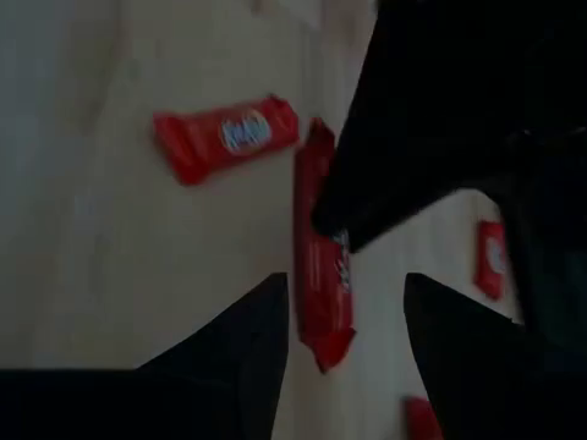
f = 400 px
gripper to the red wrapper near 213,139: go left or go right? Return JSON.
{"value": "left"}
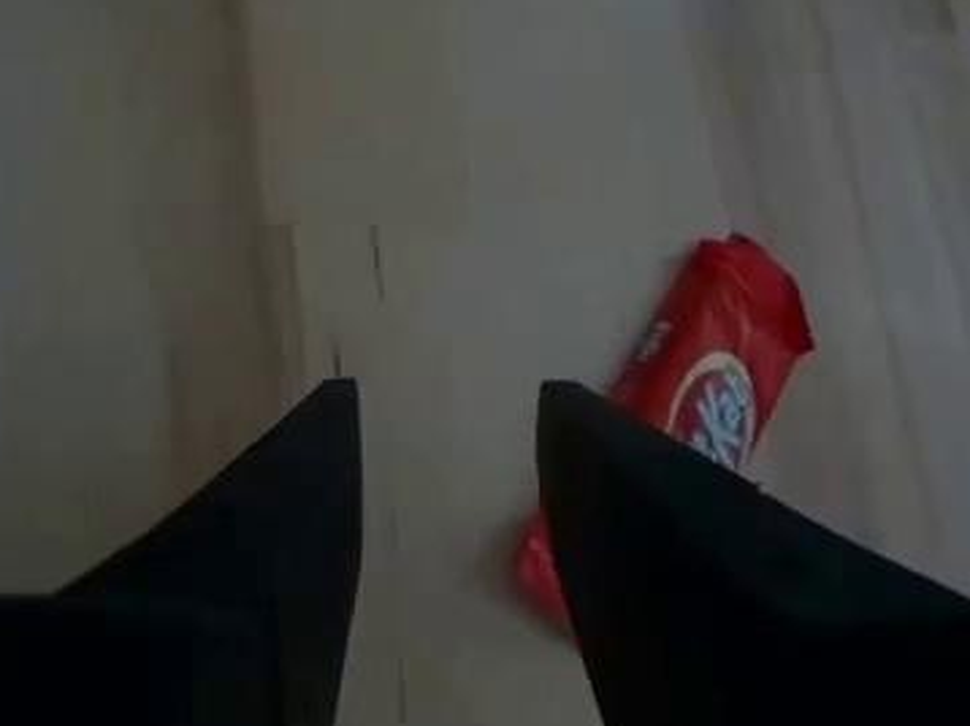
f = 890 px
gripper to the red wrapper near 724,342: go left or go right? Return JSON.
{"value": "right"}
